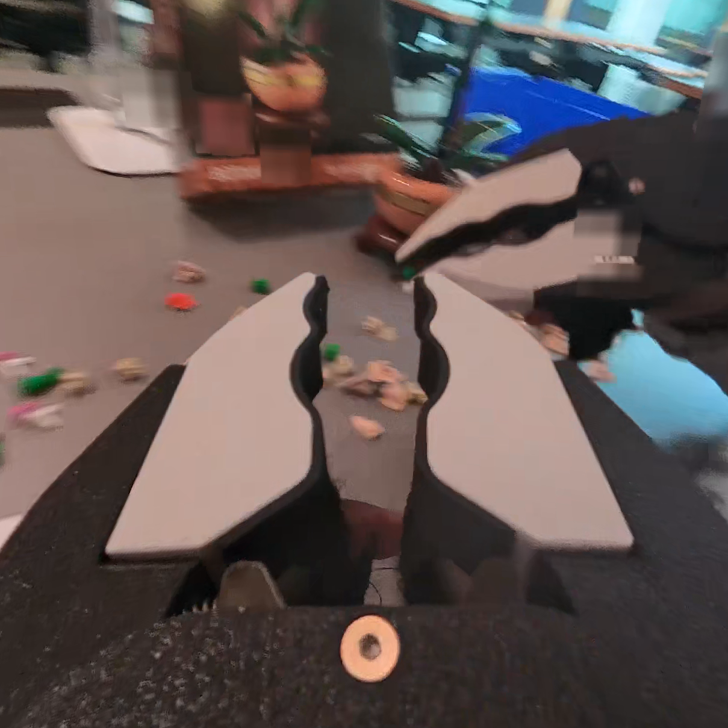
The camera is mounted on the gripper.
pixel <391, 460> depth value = 0.244 m.
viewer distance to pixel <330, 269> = 0.362 m.
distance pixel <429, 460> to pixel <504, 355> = 0.030 m.
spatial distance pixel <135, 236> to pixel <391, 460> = 0.247 m.
